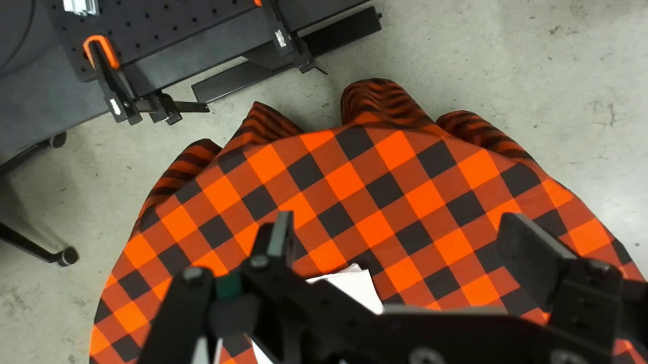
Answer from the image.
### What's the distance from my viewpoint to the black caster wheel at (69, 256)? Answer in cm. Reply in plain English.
From the lens, the black caster wheel at (69, 256) is about 142.9 centimeters away.

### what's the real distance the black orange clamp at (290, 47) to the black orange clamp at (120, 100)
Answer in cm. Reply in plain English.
Measured point to point, the black orange clamp at (290, 47) and the black orange clamp at (120, 100) are 20.8 centimeters apart.

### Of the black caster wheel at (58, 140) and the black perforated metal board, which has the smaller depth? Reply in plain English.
In the comparison between the black caster wheel at (58, 140) and the black perforated metal board, the closer to the camera is the black perforated metal board.

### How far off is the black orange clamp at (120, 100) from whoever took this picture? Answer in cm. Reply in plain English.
The distance between the lens and the black orange clamp at (120, 100) is 42.9 centimeters.

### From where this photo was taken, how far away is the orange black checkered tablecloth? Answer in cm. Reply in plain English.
Relative to the camera, the orange black checkered tablecloth sits at a depth of 51.6 centimeters.

